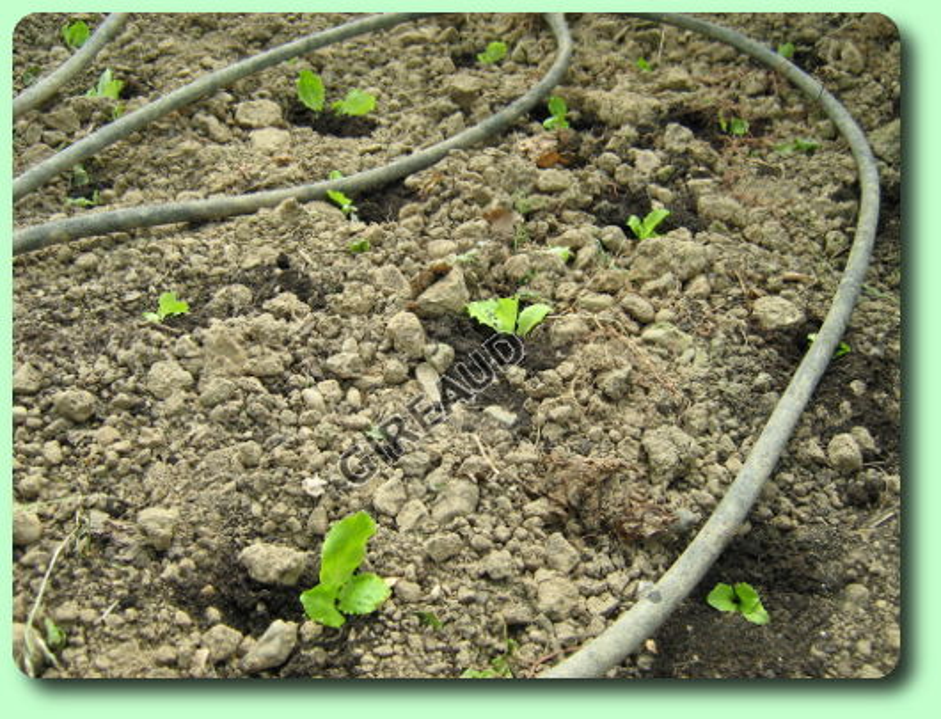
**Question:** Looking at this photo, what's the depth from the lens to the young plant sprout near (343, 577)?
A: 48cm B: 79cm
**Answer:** B

